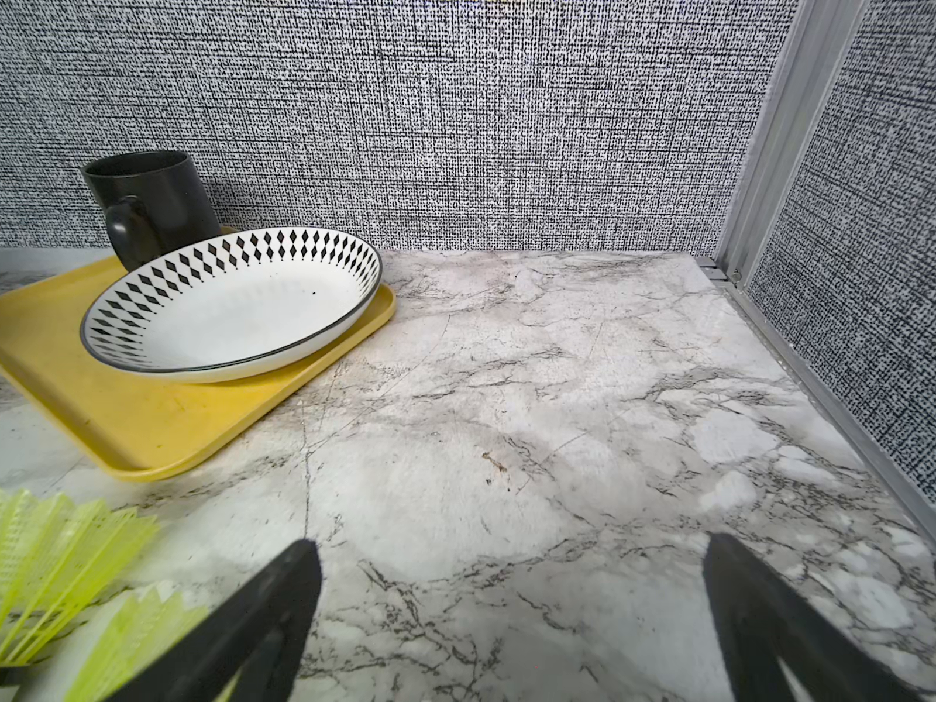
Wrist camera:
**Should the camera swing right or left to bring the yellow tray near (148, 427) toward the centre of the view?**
left

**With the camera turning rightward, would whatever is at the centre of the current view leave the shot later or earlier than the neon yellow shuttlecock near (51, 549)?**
later

